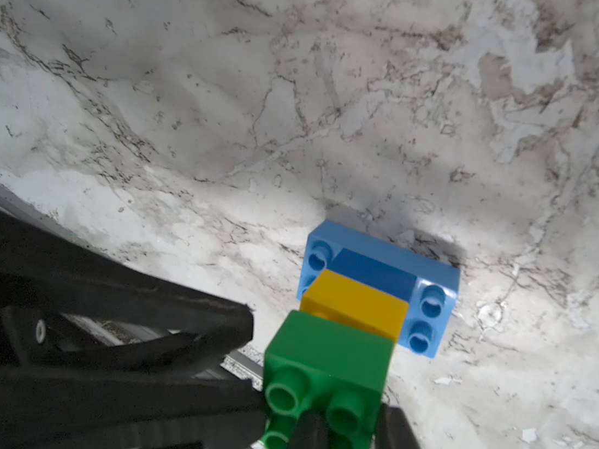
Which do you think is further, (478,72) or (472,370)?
(472,370)

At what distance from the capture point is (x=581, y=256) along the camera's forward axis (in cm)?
12.7

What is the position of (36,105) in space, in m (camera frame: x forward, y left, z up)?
(0.232, 0.150, 0.064)

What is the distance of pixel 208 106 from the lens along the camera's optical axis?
180mm

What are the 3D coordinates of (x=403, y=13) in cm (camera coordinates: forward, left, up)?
(13.1, -3.9, 7.2)

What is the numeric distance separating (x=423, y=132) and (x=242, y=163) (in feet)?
0.282

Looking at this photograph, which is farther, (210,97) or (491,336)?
(210,97)

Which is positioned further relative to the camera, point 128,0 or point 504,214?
point 128,0

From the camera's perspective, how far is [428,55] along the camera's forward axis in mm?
131

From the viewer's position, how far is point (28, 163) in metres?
0.251

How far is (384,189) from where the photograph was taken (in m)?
0.153

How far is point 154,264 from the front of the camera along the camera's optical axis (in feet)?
0.753

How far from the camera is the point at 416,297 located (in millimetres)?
131

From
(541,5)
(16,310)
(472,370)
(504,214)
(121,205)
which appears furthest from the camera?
(121,205)

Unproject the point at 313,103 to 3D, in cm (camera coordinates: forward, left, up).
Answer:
(15.6, -0.7, 4.8)

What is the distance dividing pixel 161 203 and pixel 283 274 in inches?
3.09

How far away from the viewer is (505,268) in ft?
0.459

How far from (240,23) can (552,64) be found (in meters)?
0.123

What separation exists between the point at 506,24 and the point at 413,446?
0.125m

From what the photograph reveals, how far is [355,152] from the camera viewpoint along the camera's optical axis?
15.4cm

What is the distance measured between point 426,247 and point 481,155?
4.2 cm

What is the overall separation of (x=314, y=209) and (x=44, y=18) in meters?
0.172

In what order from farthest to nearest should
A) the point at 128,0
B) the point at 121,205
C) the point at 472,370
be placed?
1. the point at 121,205
2. the point at 128,0
3. the point at 472,370
